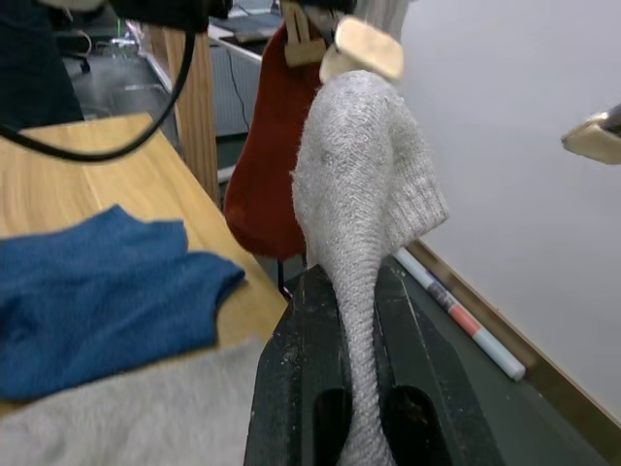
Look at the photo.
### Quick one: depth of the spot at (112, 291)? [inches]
11

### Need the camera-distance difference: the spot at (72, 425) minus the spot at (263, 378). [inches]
6

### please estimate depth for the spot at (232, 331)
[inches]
11

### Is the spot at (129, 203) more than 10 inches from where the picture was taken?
Yes.

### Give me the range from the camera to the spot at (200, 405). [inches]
9

